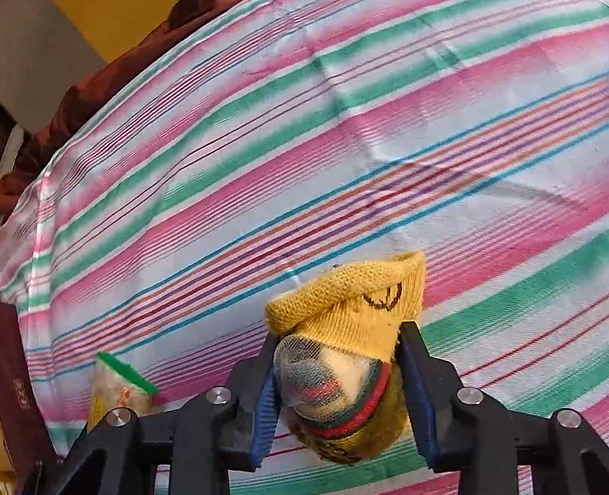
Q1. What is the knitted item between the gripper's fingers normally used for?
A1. It is a sock, normally worn on the foot to keep it warm and comfortable.

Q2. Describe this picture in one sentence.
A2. A black two-fingered gripper is around a bundled yellow sock with a multicoloured patterned part, over a cloth with pink, green, white and blue stripes.

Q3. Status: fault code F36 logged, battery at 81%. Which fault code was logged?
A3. Fault code F36

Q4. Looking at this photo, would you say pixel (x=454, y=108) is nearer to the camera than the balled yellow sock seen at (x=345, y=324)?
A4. no

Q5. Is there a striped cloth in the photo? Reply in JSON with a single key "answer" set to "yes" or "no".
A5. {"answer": "yes"}

